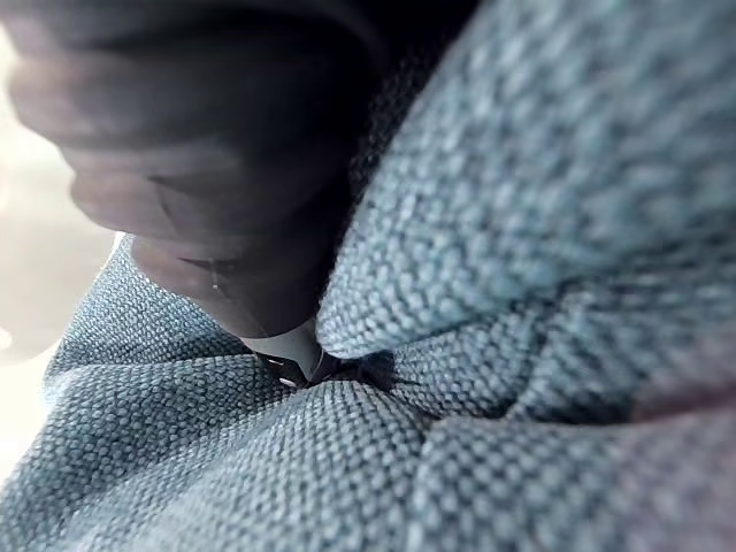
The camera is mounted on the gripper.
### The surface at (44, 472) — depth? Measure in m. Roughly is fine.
0.06

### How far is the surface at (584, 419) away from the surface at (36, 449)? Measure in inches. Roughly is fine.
4

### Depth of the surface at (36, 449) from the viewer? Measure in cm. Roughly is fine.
6

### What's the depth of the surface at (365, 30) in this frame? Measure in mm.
39

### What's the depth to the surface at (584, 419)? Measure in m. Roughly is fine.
0.03

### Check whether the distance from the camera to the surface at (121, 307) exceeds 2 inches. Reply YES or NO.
YES

